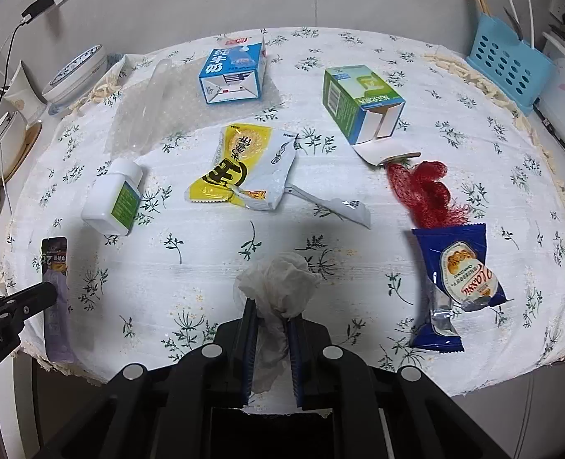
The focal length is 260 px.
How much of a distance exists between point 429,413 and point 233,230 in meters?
0.181

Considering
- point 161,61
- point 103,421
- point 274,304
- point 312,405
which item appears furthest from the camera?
point 161,61

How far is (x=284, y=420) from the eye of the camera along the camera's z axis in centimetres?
14.5

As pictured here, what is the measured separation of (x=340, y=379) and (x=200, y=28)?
55.6 cm

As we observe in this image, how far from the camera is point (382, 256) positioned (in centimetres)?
18.5

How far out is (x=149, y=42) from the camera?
0.371 meters

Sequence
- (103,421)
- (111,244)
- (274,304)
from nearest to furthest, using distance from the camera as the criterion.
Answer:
(103,421)
(274,304)
(111,244)

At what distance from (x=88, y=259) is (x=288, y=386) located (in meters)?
0.223

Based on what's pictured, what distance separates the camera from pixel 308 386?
0.207 feet

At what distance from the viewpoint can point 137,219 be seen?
21.7cm

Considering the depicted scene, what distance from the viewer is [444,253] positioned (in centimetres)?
15.6

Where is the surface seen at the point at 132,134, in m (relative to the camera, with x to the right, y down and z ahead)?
(-0.190, -0.124, 0.270)

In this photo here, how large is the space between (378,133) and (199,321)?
228 mm

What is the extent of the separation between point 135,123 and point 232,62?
0.154 meters

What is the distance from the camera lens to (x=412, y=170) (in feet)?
0.647

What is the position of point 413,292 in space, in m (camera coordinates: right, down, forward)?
(0.100, 0.047, 0.172)

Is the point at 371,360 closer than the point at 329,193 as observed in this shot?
Yes

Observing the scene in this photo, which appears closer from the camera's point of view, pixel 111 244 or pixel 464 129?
pixel 111 244

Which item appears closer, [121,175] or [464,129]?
[121,175]

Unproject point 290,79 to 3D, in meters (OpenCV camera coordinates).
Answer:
(0.012, -0.193, 0.288)

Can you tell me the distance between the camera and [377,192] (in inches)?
8.23

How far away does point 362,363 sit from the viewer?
68 millimetres

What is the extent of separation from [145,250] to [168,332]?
7.7 cm
